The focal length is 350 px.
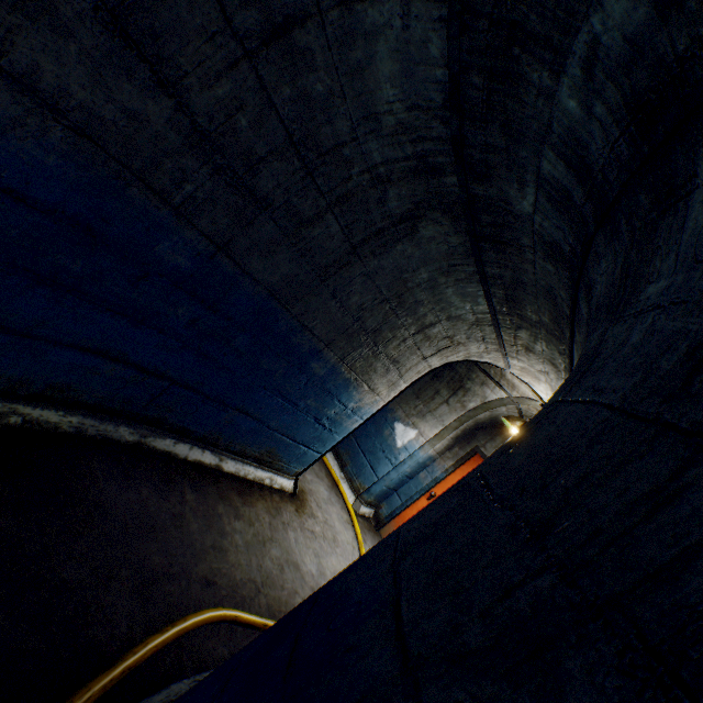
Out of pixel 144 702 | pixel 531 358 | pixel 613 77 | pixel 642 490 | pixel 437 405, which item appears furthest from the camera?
pixel 437 405

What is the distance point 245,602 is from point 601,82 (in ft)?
11.4

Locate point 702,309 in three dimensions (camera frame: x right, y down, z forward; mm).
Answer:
(779, -94, 780)

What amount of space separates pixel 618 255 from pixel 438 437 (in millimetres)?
4656

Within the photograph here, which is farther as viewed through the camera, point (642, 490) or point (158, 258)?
point (158, 258)

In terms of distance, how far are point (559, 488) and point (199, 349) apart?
7.72 feet

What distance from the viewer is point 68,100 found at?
46.4 inches

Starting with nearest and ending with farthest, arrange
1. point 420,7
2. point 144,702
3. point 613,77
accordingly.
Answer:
point 613,77 → point 420,7 → point 144,702

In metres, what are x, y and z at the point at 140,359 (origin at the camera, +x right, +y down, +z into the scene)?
(-1.38, 0.05, 2.30)

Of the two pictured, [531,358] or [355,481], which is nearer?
[531,358]

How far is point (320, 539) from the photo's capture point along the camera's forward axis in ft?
13.5

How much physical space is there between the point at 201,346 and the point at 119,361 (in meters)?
0.50

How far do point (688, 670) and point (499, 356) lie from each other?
3.72 metres

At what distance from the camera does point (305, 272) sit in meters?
2.54

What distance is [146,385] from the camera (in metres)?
2.48

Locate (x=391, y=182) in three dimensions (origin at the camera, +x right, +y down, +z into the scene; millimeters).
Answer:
(253, -1062, 2215)

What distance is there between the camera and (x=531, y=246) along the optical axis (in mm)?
2207

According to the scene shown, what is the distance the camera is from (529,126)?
156cm

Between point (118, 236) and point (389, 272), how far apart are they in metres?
1.87

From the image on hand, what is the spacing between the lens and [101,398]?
235cm

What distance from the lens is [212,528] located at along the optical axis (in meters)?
2.81

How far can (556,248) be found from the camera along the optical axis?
1969 millimetres
